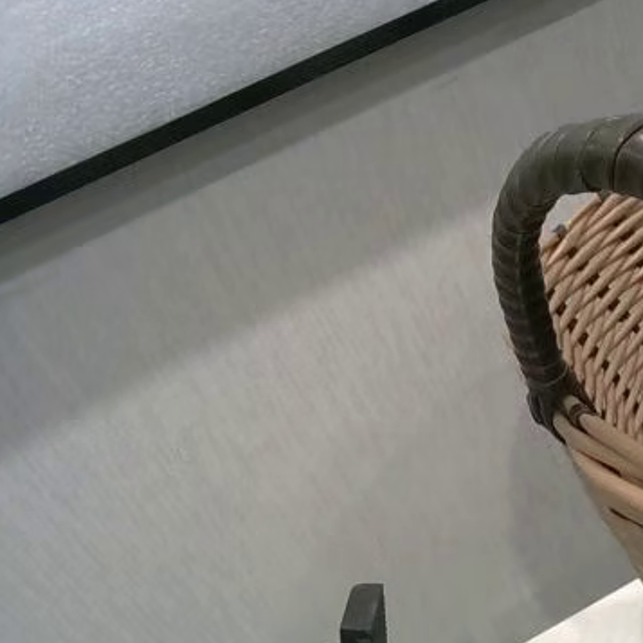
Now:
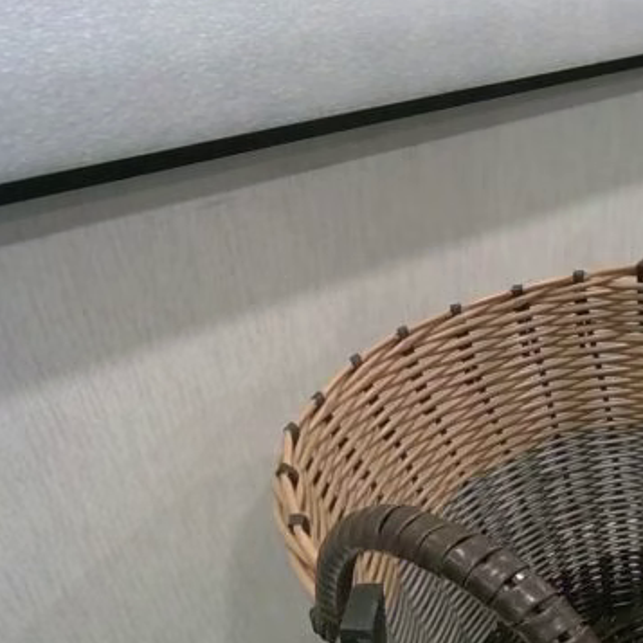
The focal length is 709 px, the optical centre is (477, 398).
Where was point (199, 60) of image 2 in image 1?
out of view
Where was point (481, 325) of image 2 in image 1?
out of view
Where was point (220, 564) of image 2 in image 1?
[503, 471]
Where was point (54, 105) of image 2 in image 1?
[282, 1]
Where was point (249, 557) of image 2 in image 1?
[531, 463]
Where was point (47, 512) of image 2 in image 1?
[338, 417]
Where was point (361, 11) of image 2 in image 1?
out of view
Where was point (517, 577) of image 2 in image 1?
moved
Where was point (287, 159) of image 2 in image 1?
[513, 19]
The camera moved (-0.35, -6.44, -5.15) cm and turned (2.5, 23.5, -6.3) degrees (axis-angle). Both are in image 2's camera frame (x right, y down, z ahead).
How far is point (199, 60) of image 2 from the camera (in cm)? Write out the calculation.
Same point in image 1: out of view, so can't triangulate
Depth by eye: about 41.6 cm
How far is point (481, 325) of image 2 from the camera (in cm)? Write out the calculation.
Same point in image 1: out of view, so can't triangulate
Depth by eye: about 45.0 cm
